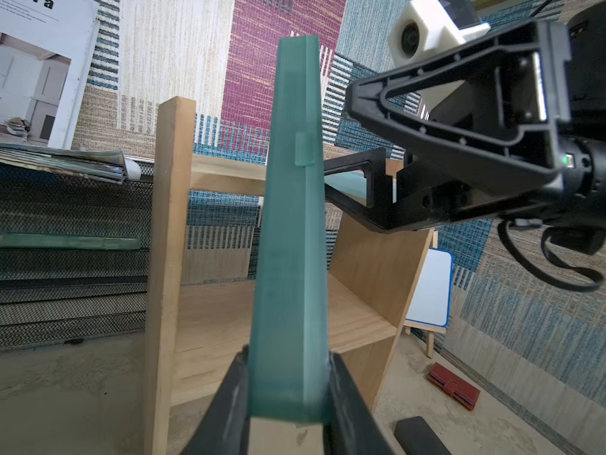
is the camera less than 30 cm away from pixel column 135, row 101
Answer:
no
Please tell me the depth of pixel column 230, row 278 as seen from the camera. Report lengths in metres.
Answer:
About 0.714 m from the camera.
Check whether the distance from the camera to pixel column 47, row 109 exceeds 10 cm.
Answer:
yes
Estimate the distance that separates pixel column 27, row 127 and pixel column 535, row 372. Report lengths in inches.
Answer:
~44.3 in
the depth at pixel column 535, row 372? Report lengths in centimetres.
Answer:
I'd say 68.6 cm.
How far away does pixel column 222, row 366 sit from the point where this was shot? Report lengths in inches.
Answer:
About 11.9 in from the camera.
